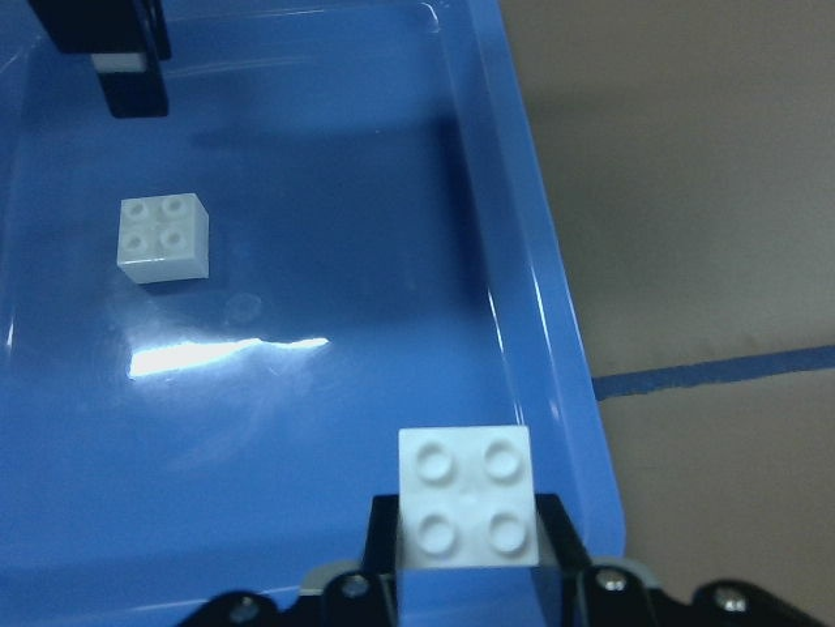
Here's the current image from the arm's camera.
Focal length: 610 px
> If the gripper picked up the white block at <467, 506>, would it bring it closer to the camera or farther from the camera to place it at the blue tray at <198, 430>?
farther
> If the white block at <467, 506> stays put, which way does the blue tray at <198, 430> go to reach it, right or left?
right
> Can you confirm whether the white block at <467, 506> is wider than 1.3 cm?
yes
